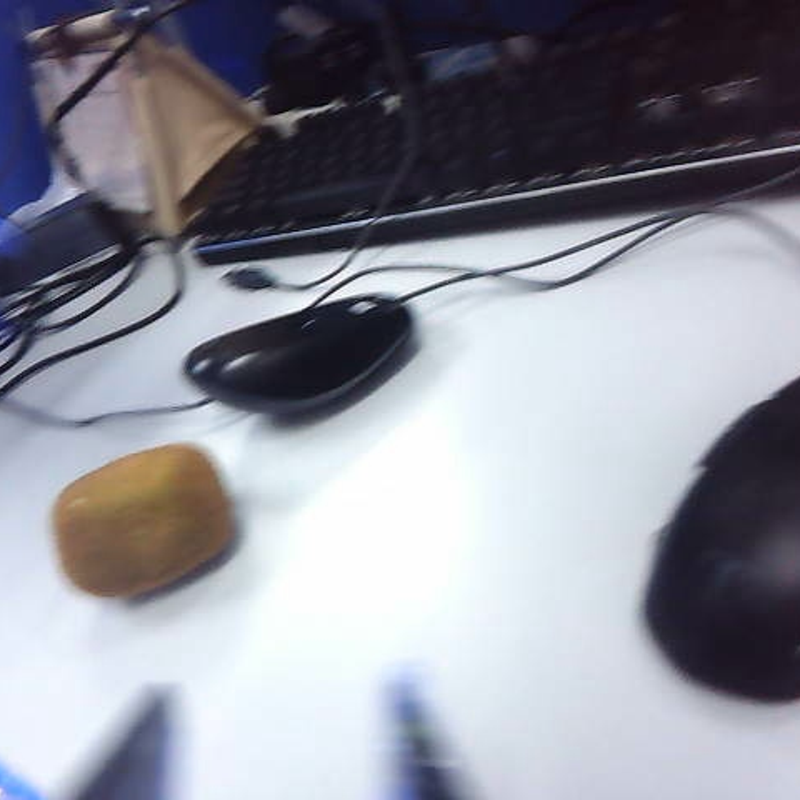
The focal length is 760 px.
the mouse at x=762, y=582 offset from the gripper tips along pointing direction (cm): 8.1
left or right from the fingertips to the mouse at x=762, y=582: right
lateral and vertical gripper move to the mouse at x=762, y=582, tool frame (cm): 11.2 right, then 6.0 down
